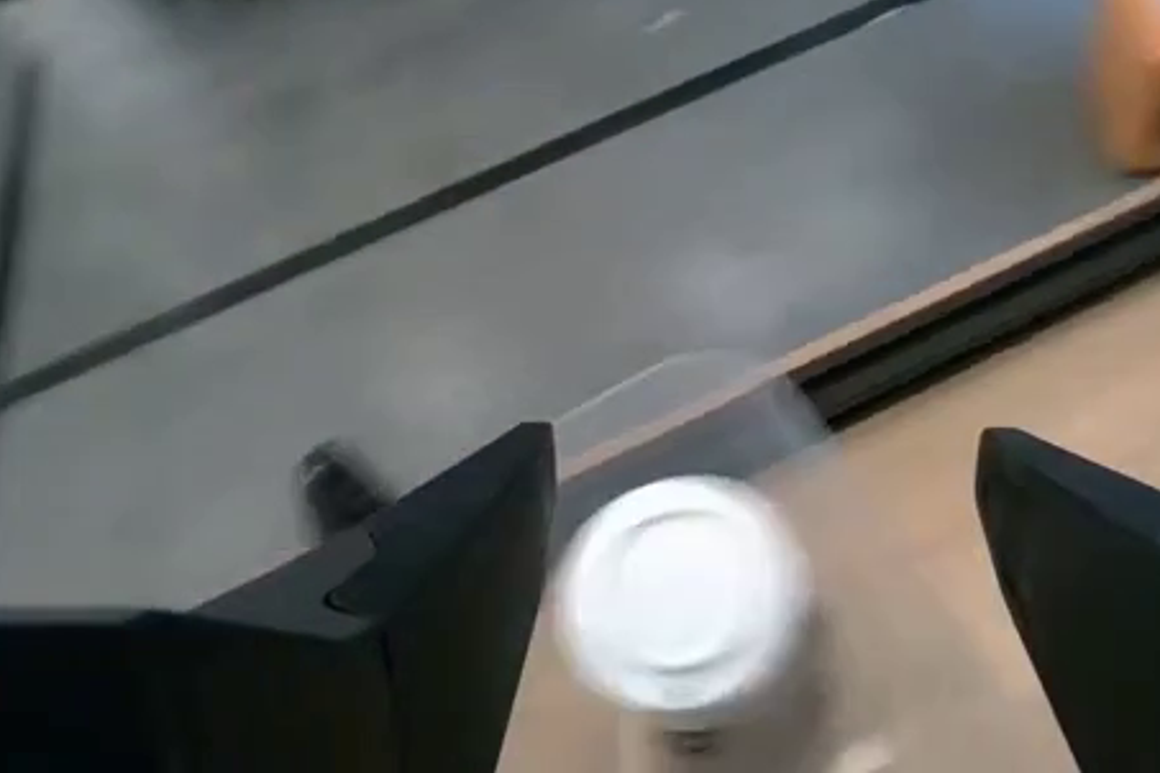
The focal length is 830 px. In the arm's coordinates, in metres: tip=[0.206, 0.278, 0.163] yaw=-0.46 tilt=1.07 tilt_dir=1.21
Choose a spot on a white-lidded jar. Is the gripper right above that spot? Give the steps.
White-lidded jar: pixel (682, 595)
Spot straight below the gripper: (780, 620)
Error right in the image: about -0.018 m
Error up in the image: about 0.005 m
Image right, in the arm's axes = (cos(yaw), sin(yaw)) = (cos(-0.46), sin(-0.46)) = (0.896, -0.444)
Image up, in the arm's axes = (-sin(yaw), cos(yaw)) = (0.444, 0.896)
Move = error right * image right + error up * image up = -0.018 * (0.896, -0.444) + 0.005 * (0.444, 0.896) = (-0.014, 0.012) m
Target = tip + move = (0.206, 0.278) + (-0.014, 0.012) = (0.192, 0.290) m
Distance to move = sqrt((-0.014)^2 + 0.012^2) = 0.018 m
Lined up (within 0.02 m)? 0.018 < 0.02, so yes
